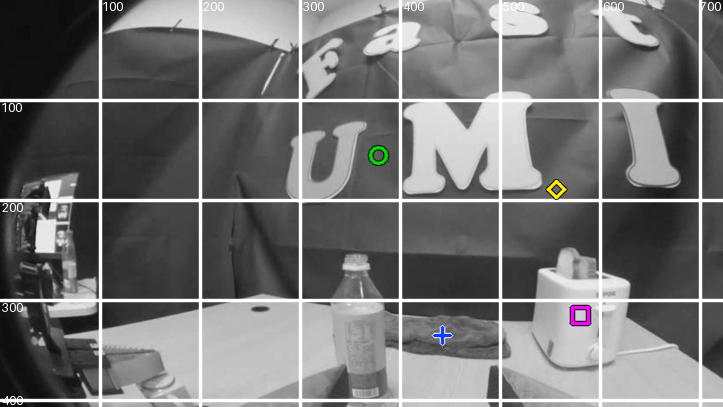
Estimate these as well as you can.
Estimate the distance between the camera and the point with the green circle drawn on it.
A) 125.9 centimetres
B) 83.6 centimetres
B

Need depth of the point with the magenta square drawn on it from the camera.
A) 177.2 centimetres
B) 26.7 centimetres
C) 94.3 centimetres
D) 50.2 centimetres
B

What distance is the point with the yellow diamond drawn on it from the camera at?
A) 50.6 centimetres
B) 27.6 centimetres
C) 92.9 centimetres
A

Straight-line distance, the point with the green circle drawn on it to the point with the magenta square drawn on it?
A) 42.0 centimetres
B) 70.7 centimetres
B

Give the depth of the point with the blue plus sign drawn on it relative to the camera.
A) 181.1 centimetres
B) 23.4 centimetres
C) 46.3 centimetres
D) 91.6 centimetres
C

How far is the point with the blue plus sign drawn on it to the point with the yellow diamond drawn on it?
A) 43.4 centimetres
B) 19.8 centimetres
A

